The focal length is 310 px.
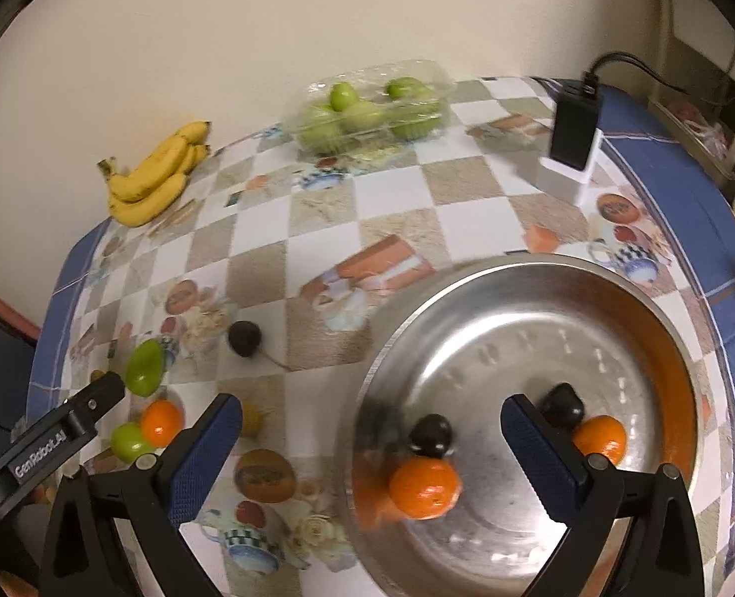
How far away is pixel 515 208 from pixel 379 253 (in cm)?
12.5

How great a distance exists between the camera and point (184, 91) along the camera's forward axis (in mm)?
329

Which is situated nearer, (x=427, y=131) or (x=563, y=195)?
(x=563, y=195)

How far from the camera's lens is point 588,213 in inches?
8.48

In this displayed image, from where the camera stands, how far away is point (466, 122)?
0.30 meters

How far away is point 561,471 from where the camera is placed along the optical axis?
2.36 inches

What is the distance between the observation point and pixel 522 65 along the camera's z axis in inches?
12.92

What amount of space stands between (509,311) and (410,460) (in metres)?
0.11

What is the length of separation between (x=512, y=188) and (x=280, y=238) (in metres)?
0.22

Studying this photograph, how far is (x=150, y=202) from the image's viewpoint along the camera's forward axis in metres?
0.37

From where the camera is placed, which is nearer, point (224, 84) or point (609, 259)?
point (609, 259)

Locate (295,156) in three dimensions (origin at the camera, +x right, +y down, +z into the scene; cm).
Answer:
(-8.9, -17.6, 34.5)

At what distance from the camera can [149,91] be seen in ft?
1.00

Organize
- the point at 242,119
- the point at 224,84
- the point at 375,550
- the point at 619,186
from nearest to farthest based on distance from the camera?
the point at 375,550 → the point at 619,186 → the point at 224,84 → the point at 242,119

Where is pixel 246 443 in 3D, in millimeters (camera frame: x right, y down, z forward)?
(-90, 107, 197)

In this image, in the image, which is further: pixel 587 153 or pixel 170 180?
pixel 170 180

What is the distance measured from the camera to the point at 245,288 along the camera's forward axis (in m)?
0.26

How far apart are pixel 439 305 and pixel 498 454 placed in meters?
0.10

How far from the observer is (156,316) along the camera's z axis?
282mm

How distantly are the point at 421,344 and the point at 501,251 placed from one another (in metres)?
0.10

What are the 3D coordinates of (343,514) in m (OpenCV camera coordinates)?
(-0.013, 0.114, 0.133)

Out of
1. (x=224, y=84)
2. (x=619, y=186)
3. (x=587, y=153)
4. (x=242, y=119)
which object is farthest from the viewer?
(x=242, y=119)

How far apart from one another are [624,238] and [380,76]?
34.1cm
